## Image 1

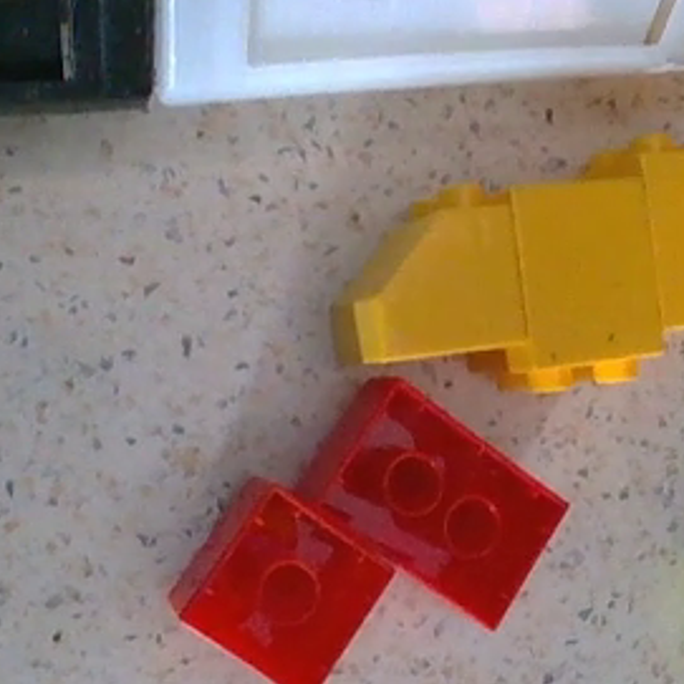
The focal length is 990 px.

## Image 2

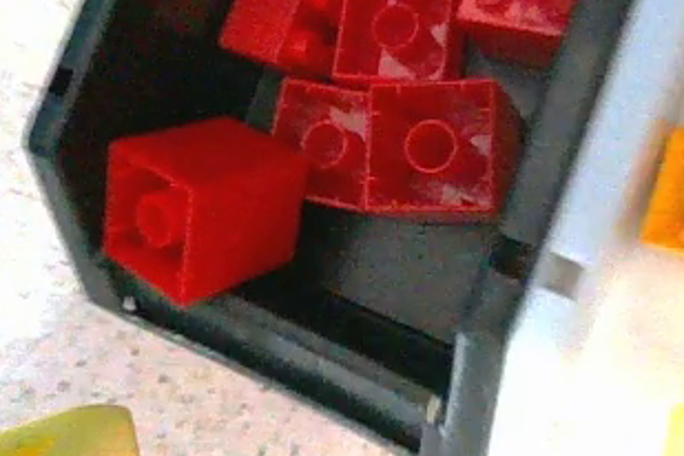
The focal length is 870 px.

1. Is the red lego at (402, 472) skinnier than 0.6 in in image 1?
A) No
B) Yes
A) No
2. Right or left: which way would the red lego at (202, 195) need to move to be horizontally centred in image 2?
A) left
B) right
B) right
